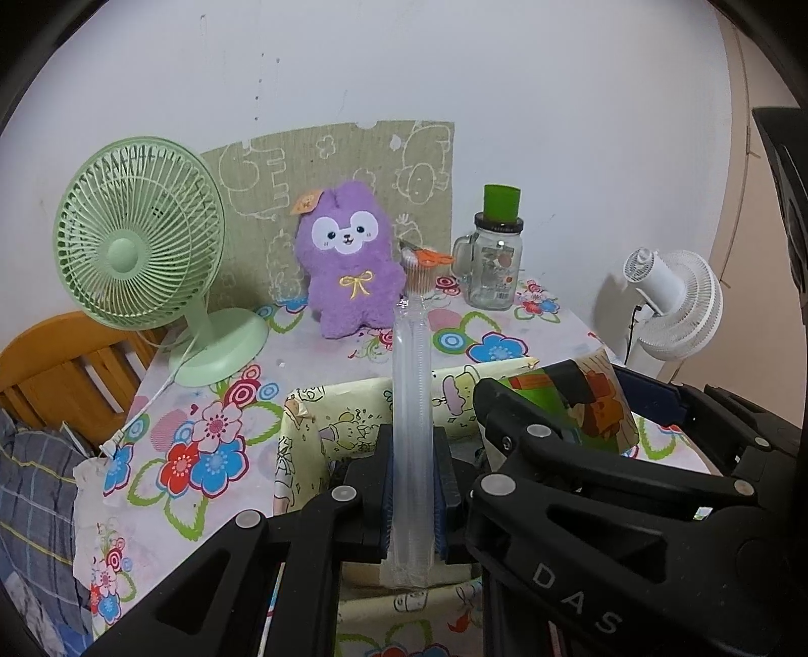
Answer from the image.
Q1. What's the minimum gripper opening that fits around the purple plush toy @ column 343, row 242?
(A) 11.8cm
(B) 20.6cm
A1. A

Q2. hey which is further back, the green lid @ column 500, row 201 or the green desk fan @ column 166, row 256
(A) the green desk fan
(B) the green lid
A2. B

